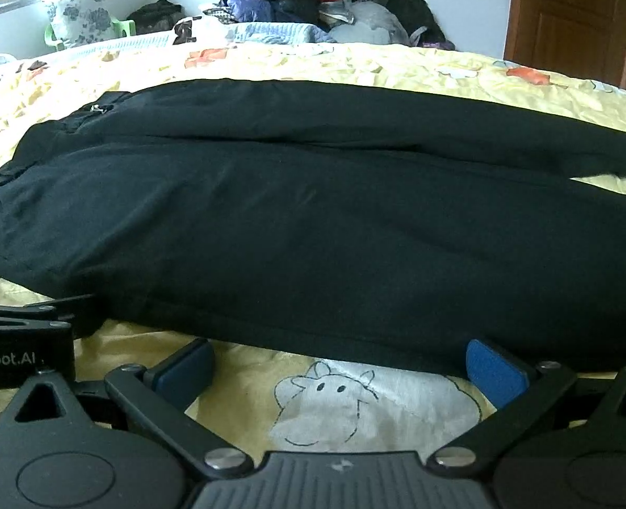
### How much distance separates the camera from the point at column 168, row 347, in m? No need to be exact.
0.15 m

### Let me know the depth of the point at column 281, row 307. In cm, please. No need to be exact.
17 cm

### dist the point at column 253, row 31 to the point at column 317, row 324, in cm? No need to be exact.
113 cm

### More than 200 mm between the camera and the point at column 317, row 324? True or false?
false

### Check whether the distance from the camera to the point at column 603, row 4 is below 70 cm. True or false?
false

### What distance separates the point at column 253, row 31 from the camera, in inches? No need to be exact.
41 in

